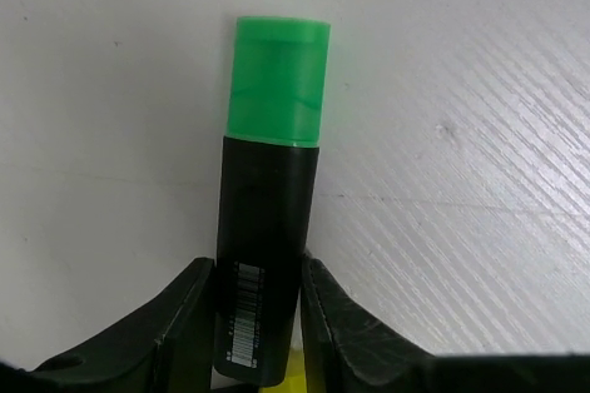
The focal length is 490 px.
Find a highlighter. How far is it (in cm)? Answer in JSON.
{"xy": [269, 150], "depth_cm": 12.6}
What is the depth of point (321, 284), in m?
0.118
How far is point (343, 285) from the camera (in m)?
0.151
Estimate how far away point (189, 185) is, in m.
0.153
